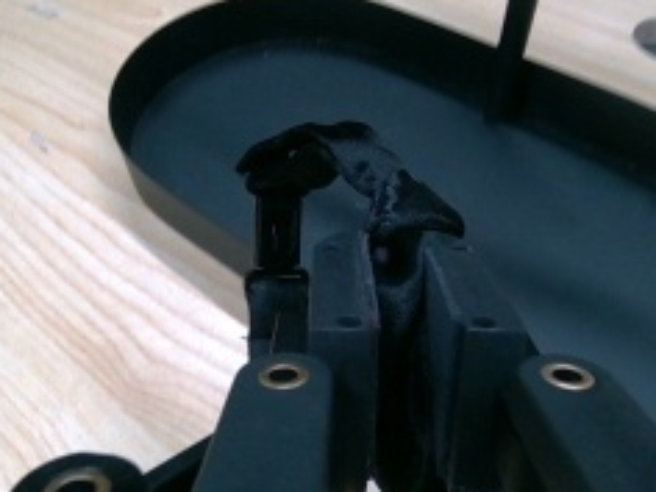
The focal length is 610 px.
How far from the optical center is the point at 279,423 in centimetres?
6.4

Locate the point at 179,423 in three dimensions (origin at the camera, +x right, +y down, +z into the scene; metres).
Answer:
(-0.049, 0.059, 0.199)

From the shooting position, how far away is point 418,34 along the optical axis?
298 millimetres

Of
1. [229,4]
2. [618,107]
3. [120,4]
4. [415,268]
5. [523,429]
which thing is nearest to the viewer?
[523,429]

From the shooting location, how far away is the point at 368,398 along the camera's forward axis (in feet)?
0.259

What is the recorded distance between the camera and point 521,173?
266 mm

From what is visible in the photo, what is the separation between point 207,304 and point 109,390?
46 mm

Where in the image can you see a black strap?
(351, 179)

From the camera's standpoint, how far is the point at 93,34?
13.80 inches

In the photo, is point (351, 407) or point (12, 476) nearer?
point (351, 407)

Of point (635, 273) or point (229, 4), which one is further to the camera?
point (229, 4)

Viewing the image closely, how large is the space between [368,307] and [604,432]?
0.034m

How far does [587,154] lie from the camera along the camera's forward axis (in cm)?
27.1

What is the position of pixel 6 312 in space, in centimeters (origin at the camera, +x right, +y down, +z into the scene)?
(-12.1, 2.5, 22.9)

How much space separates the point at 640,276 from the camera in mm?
228

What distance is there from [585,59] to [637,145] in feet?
0.289

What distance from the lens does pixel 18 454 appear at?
19.4 cm

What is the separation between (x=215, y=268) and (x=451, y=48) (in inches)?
6.06

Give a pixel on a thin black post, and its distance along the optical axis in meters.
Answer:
[521, 9], 0.240 meters
